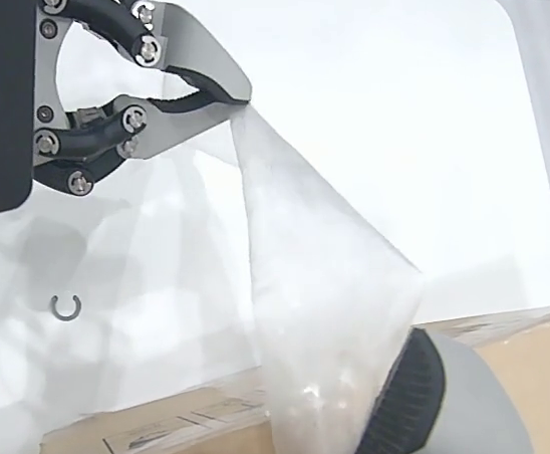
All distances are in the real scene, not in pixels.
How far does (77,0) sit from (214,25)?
0.740 feet

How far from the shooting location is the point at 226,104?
0.194 meters

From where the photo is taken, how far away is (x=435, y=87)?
439mm

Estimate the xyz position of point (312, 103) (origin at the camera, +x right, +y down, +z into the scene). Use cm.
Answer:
(2.4, -8.5, 38.6)

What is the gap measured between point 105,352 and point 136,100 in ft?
0.547

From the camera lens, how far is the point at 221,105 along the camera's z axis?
19.5cm

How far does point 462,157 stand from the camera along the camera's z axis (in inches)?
17.05

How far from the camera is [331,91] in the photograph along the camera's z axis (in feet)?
1.300

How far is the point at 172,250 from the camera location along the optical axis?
313 millimetres

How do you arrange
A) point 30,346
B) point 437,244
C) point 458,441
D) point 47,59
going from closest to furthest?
point 458,441 < point 47,59 < point 30,346 < point 437,244

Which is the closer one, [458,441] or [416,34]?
[458,441]

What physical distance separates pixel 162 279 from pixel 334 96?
0.641 feet

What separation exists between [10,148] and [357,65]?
14.19 inches

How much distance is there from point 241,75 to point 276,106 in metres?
0.191

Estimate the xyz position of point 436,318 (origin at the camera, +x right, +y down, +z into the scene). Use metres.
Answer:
(0.118, 0.074, 0.383)

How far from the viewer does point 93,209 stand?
29.8 centimetres

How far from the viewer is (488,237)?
42.4 cm

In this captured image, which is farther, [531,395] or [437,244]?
[437,244]

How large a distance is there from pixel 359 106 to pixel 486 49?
0.149 metres

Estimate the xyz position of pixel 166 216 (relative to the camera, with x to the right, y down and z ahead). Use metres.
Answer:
(-0.074, -0.003, 0.317)

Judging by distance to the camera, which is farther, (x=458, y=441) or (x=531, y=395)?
(x=531, y=395)

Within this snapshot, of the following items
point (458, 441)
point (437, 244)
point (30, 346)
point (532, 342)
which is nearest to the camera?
point (458, 441)

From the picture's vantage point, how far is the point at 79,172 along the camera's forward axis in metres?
0.180
